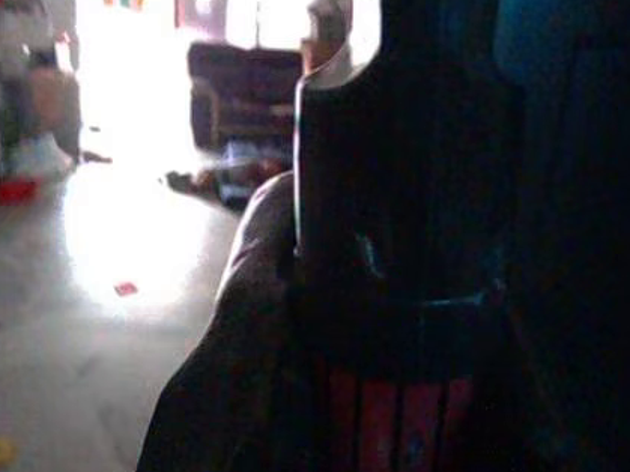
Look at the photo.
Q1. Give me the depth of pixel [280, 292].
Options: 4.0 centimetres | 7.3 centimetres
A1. 7.3 centimetres

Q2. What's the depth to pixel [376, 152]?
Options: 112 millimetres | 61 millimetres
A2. 61 millimetres

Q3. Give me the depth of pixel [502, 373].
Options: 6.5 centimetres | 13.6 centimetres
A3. 6.5 centimetres

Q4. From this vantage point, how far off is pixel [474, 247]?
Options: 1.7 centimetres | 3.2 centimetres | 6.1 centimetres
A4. 6.1 centimetres

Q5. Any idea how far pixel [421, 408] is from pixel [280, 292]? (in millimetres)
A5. 21 millimetres

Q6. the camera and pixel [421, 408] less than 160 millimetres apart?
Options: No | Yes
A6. Yes

